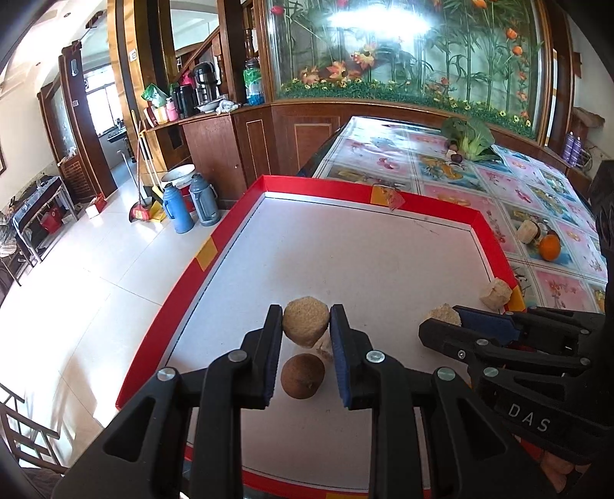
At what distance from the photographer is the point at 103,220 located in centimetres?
178.9

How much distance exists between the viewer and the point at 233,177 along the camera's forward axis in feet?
4.536

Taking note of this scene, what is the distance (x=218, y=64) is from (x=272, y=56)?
43.2cm

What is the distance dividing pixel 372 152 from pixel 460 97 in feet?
3.633

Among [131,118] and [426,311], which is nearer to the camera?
[426,311]

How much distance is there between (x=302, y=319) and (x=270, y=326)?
0.018 m

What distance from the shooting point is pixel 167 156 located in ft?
4.927

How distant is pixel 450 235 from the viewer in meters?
0.208

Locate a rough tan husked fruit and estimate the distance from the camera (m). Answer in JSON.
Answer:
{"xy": [306, 322], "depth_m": 0.107}

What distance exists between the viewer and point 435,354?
0.123 meters

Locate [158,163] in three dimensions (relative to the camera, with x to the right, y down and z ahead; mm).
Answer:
(-1138, -698, 1495)

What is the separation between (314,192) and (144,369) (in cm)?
21.9

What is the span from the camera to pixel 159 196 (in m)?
1.575

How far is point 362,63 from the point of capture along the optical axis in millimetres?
893

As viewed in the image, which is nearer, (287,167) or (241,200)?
(241,200)

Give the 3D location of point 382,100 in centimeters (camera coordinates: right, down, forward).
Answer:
(41.2, -80.6, 100.9)

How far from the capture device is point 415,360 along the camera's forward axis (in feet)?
0.402

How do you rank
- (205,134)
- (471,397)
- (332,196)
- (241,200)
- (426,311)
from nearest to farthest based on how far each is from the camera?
(471,397)
(426,311)
(241,200)
(332,196)
(205,134)
